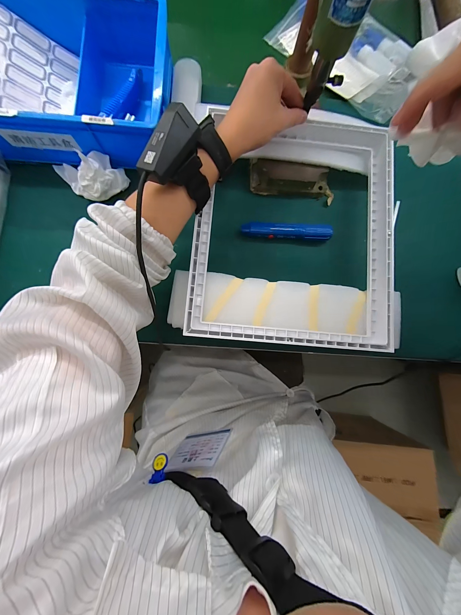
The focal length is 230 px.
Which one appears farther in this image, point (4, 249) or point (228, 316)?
point (4, 249)

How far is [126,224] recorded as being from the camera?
0.229 metres

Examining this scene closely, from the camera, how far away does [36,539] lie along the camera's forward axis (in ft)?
0.404

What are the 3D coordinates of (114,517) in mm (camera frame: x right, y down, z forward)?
(-87, 157, 169)

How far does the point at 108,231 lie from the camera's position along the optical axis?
221 millimetres

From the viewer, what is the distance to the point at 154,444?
44.2cm

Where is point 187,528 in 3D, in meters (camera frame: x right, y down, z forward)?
(-0.033, 0.172, 0.176)

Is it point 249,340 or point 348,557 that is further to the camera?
point 249,340

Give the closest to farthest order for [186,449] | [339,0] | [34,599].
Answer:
[34,599] < [339,0] < [186,449]

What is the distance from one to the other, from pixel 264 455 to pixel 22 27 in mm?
678

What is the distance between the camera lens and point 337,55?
239mm

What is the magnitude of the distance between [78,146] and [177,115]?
0.706 feet

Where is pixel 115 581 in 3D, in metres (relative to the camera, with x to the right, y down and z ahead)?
(-0.062, 0.147, 0.121)

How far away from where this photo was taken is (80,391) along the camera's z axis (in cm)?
18.0

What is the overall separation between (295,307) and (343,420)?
92.2 centimetres

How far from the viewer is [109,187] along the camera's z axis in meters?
0.344

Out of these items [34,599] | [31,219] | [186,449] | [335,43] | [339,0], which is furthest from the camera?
[31,219]

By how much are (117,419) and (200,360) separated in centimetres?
33.4

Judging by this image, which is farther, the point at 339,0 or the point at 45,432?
the point at 339,0

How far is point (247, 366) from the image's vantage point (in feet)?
1.776

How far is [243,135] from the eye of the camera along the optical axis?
264mm

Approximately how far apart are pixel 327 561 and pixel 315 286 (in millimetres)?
274

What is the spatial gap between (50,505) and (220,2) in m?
0.870
